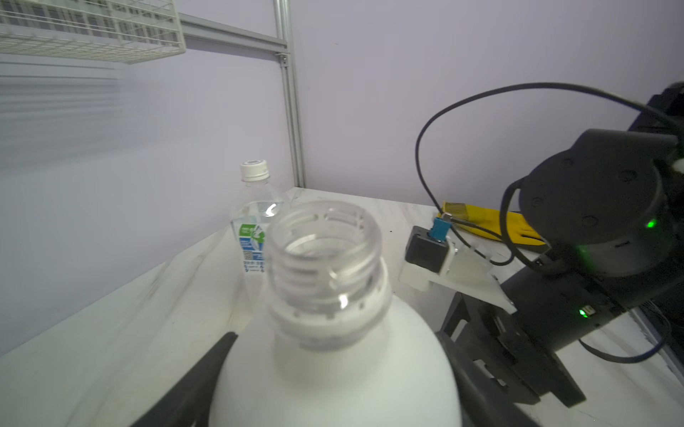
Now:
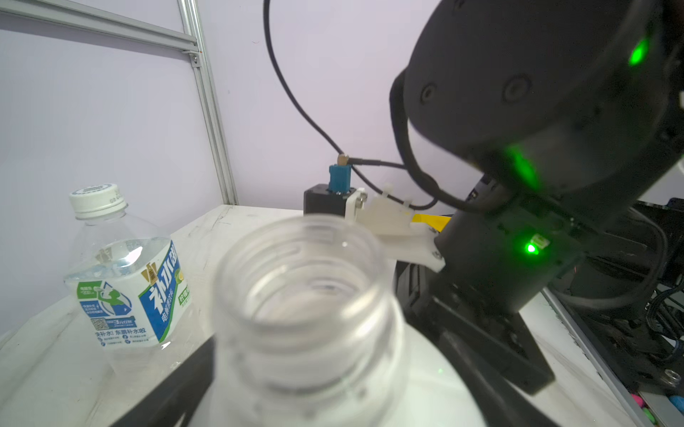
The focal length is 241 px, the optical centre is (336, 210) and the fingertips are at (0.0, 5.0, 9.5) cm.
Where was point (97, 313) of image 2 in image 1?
[248, 247]
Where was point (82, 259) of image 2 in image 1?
[243, 209]
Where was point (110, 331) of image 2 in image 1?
[253, 261]
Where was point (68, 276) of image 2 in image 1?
[234, 219]
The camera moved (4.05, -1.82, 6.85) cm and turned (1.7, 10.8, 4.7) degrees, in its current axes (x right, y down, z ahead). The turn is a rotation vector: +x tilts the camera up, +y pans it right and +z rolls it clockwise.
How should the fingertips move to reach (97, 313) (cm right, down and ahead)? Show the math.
Same point in image 1: (248, 247)
Lens distortion: small
Without the rotation = (248, 247) rotated by (-1.7, -10.8, -4.7) degrees = (195, 268)
Parallax in x = 195 − 97 = 98 px
Pixels from centre = 195 − 336 = -141 px
Depth = (focal length × move right − pixels from centre × move ahead) ÷ parallax = (241 × 4.05 − (-141) × 6.85) ÷ 98 = (976.05 − (-965.85)) ÷ 98 = 1941.9 ÷ 98 = 19.8 cm
Right of the camera ≈ -19.7 cm
Down from the camera ≈ 8.0 cm
From the fingertips = (right, down, depth) − fingertips = (-19.7, 8.0, 19.8) − (0.0, 5.0, 9.5) = (-19.7, 3.0, 10.3) cm
Between the fingers? no
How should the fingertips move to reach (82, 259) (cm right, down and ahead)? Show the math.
Same point in image 1: (243, 209)
Lens distortion: small
Without the rotation = (243, 209) rotated by (-1.7, -10.8, -4.7) degrees = (186, 227)
Parallax in x = 186 − 82 = 104 px
Pixels from centre = 186 − 336 = -150 px
Depth = (focal length × move right − pixels from centre × move ahead) ÷ parallax = (241 × 4.05 − (-150) × 6.85) ÷ 104 = (976.05 − (-1027.5)) ÷ 104 = 2003.55 ÷ 104 = 19.3 cm
Right of the camera ≈ -20.5 cm
Down from the camera ≈ 3.7 cm
From the fingertips = (right, down, depth) − fingertips = (-20.5, 3.7, 19.3) − (0.0, 5.0, 9.5) = (-20.5, -1.3, 9.8) cm
Between the fingers? no
